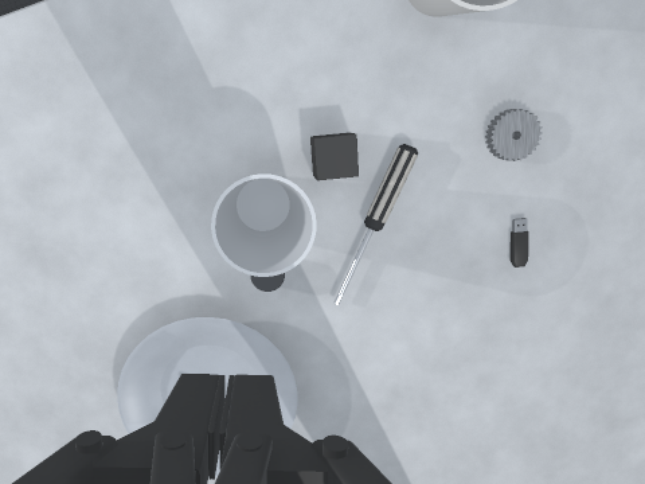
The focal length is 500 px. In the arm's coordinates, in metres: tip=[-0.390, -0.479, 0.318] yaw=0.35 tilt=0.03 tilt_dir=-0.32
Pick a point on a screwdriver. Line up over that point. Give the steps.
Screwdriver: at (383, 203)
Where the gripper would land: (251, 188)
Gap right in the image ≈ 0.117 m
Gap up in the image ≈ -0.011 m
Image right, in the arm's axes = (cos(yaw), sin(yaw)) = (cos(0.35), sin(0.35)) = (0.939, 0.343)
Image up, in the arm's axes = (-sin(yaw), cos(yaw)) = (-0.343, 0.939)
Move = gap right · image right + gap up · image up = 0.117 · (0.939, 0.343) + (-0.011) · (-0.343, 0.939) = (0.114, 0.030) m
Goal = tip + move = (-0.390, -0.479) + (0.114, 0.030) = (-0.276, -0.449) m
Distance to move = √(0.114² + 0.030²) = 0.118 m
Already lined up (within 0.02 m)? 0.118 ≥ 0.02, so no
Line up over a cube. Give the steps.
Cube: at (335, 156)
Where the gripper would land: (251, 188)
Gap right in the image ≈ 0.070 m
Gap up in the image ≈ 0.031 m
Image right, in the arm's axes = (cos(yaw), sin(yaw)) = (cos(0.35), sin(0.35)) = (0.939, 0.343)
Image up, in the arm's axes = (-sin(yaw), cos(yaw)) = (-0.343, 0.939)
Move = gap right · image right + gap up · image up = 0.070 · (0.939, 0.343) + 0.031 · (-0.343, 0.939) = (0.055, 0.053) m
Goal = tip + move = (-0.390, -0.479) + (0.055, 0.053) = (-0.335, -0.426) m
Distance to move = √(0.055² + 0.053²) = 0.076 m
Already lined up (within 0.02 m)? 0.076 ≥ 0.02, so no
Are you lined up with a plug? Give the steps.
Plug: at (519, 242)
Where the gripper would land: (251, 188)
Gap right in the image ≈ 0.249 m
Gap up in the image ≈ -0.048 m
Image right, in the arm's axes = (cos(yaw), sin(yaw)) = (cos(0.35), sin(0.35)) = (0.939, 0.343)
Image up, in the arm's axes = (-sin(yaw), cos(yaw)) = (-0.343, 0.939)
Move = gap right · image right + gap up · image up = 0.249 · (0.939, 0.343) + (-0.048) · (-0.343, 0.939) = (0.250, 0.040) m
Goal = tip + move = (-0.390, -0.479) + (0.250, 0.040) = (-0.140, -0.439) m
Distance to move = √(0.250² + 0.040²) = 0.253 m
Lined up (within 0.02 m)? 0.253 ≥ 0.02, so no
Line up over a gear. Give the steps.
Gear: at (522, 137)
Where the gripper would land: (251, 188)
Gap right in the image ≈ 0.235 m
Gap up in the image ≈ 0.047 m
Image right, in the arm's axes = (cos(yaw), sin(yaw)) = (cos(0.35), sin(0.35)) = (0.939, 0.343)
Image up, in the arm's axes = (-sin(yaw), cos(yaw)) = (-0.343, 0.939)
Move = gap right · image right + gap up · image up = 0.235 · (0.939, 0.343) + 0.047 · (-0.343, 0.939) = (0.205, 0.125) m
Goal = tip + move = (-0.390, -0.479) + (0.205, 0.125) = (-0.185, -0.354) m
Distance to move = √(0.205² + 0.125²) = 0.240 m
Already lined up (within 0.02 m)? 0.240 ≥ 0.02, so no
